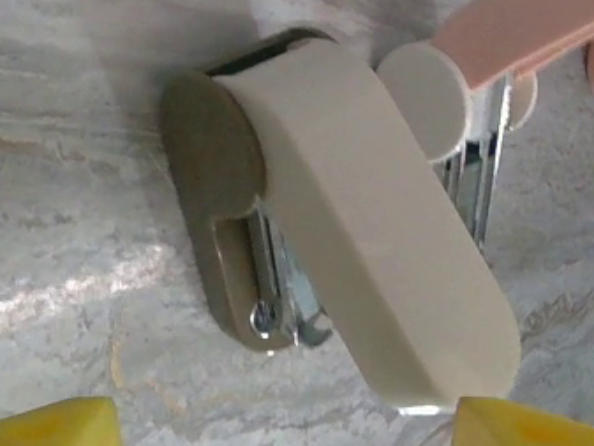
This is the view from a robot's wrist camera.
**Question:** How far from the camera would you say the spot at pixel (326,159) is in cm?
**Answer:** 11

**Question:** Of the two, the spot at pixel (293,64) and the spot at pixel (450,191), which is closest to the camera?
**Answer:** spot at pixel (293,64)

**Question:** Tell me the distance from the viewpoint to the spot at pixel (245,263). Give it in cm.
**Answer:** 13

